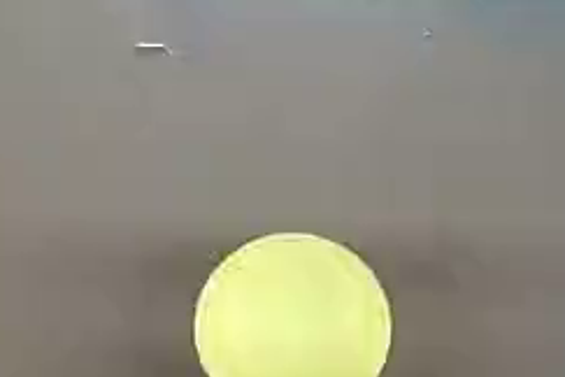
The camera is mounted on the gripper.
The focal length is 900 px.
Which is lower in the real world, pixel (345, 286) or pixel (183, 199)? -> pixel (183, 199)
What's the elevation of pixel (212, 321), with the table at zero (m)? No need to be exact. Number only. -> 0.04
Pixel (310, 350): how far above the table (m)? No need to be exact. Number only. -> 0.04
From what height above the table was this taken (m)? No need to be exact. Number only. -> 0.57
